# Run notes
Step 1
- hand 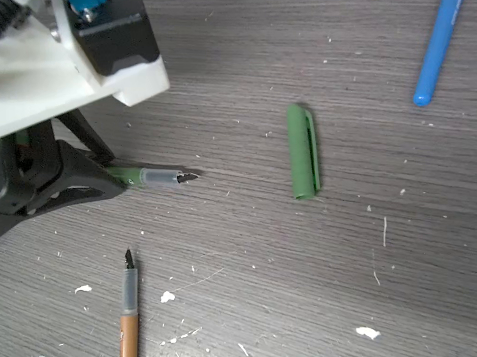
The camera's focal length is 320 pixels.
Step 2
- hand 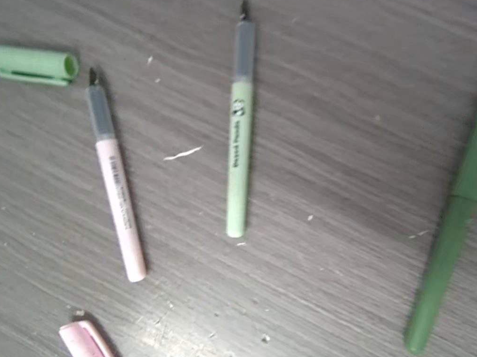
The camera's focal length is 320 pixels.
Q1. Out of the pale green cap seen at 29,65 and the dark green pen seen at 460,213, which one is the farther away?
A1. The pale green cap

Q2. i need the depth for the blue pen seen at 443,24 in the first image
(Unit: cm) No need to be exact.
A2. Roughly 19 cm

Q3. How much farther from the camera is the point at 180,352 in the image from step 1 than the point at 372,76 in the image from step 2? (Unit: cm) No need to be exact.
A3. 4 cm

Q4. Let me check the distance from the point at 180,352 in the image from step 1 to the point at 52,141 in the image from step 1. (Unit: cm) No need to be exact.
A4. Roughly 15 cm

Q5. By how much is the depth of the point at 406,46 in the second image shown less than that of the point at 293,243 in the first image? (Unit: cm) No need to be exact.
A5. 3 cm

